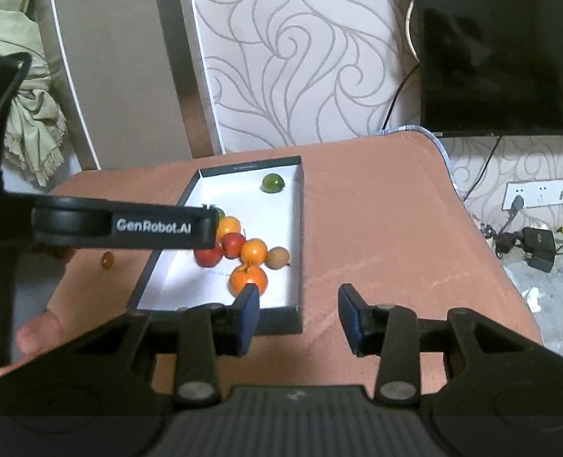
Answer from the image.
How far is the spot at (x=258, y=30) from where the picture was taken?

63.2cm.

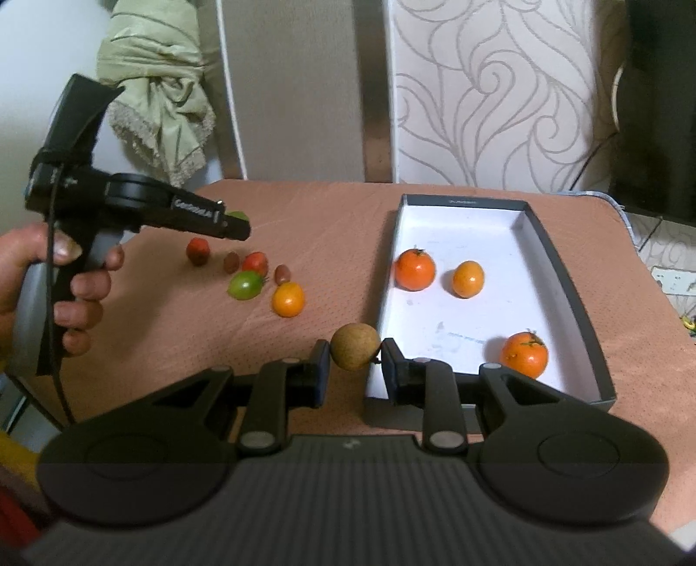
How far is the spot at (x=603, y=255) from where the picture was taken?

34.7cm.

